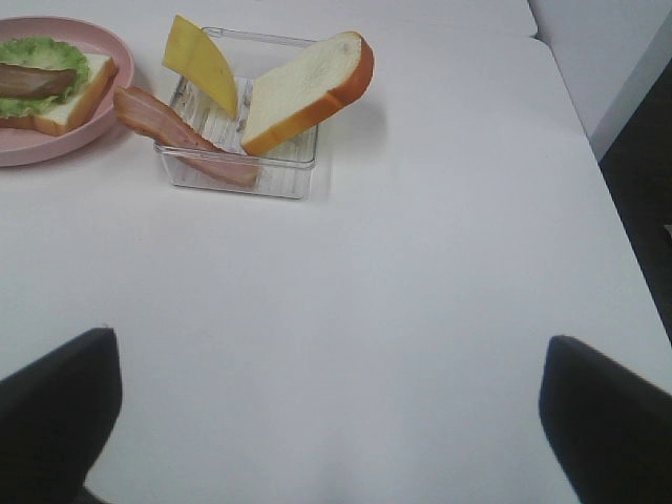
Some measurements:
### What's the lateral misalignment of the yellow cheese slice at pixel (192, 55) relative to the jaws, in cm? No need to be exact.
12 cm to the left.

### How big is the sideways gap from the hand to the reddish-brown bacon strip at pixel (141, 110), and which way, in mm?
146 mm to the left.

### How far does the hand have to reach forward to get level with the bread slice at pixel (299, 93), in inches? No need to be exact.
14 in.

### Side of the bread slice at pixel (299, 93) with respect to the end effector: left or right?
Left.

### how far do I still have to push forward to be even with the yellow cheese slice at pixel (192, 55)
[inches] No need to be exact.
17 in.

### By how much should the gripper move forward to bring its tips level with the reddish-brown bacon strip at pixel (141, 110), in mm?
322 mm.

